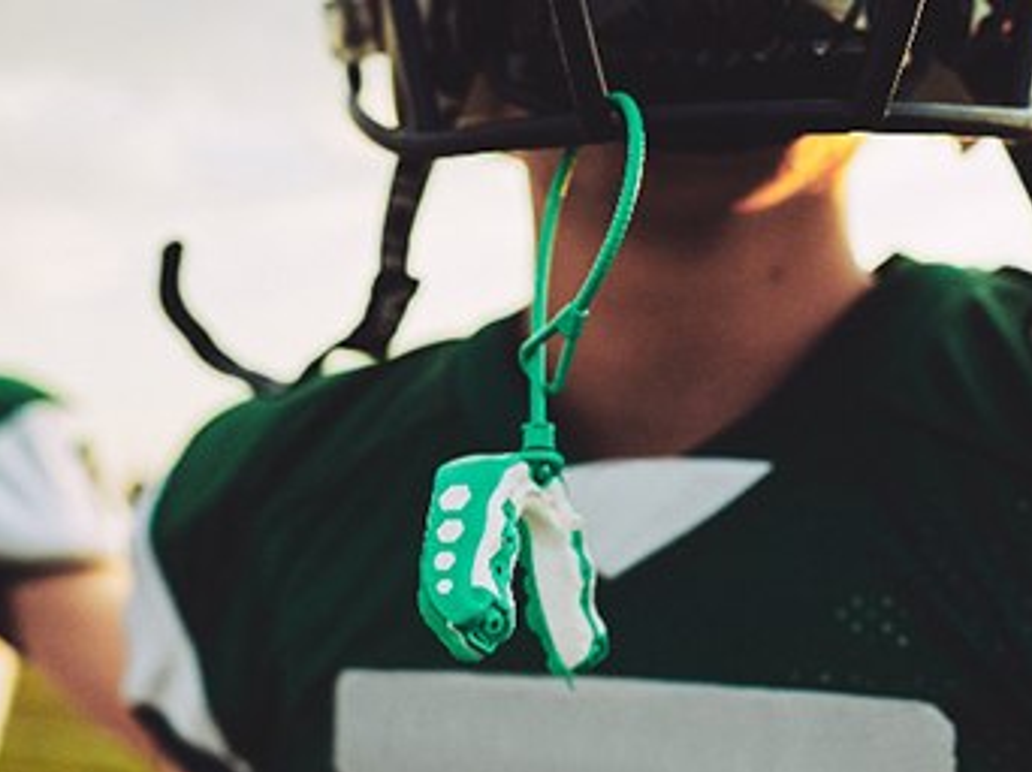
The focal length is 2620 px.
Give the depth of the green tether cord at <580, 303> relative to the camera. 872 millimeters, roughly.
